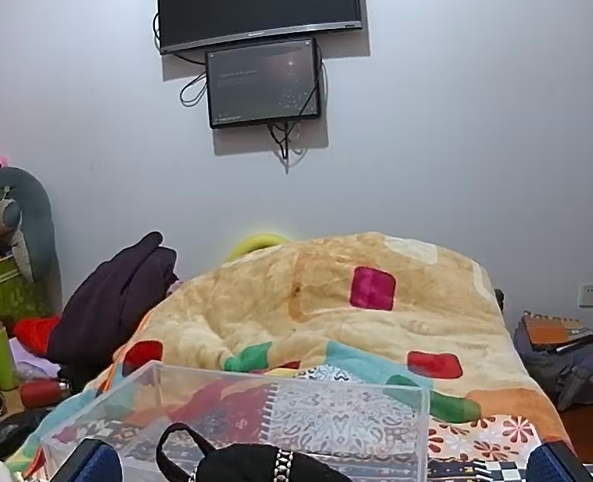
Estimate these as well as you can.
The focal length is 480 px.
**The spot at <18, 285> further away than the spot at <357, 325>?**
Yes.

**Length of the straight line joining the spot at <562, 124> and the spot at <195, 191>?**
1.38 m.

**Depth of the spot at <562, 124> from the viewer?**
1.56 m.

